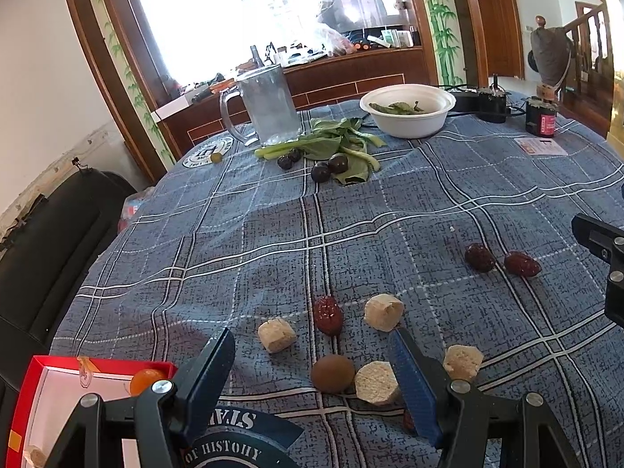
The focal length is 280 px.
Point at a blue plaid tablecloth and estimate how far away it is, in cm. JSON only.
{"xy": [358, 233], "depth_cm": 24.7}
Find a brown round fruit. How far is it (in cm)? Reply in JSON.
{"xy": [332, 373], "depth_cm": 14.7}
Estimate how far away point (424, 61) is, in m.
0.808
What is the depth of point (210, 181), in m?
0.433
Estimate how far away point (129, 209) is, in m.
0.846
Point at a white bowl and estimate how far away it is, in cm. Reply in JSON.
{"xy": [407, 108], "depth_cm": 34.9}
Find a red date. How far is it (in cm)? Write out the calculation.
Position in the image: (327, 314)
Opposite edges: (327, 295), (330, 336)
Size in the image = sqrt((330 - 327)^2 + (336 - 295)^2) = 41 px
Real size ≈ 2.9 cm
Depth = focal length * real size / size in the image = 280 * 2.9 / 41 = 19.8 cm
